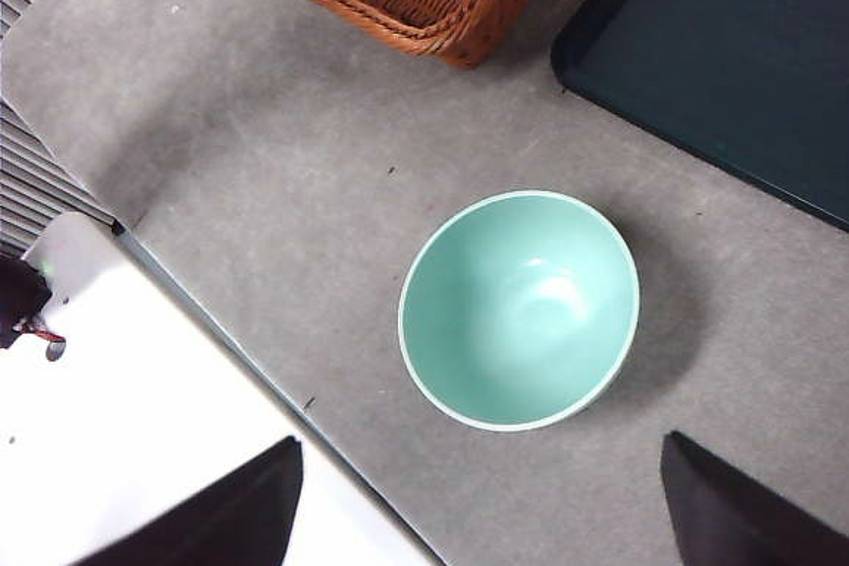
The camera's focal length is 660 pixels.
In screen terms, is the wicker basket at x=419, y=11 up or down from the bowl at x=520, y=302? -> up
Would translating the bowl at x=520, y=302 in the image's +x direction increase its horizontal distance from the gripper? Reply YES or NO. -> YES.
Need to move the gripper away from the wicker basket at x=419, y=11 — which way sideways should it go? -> right
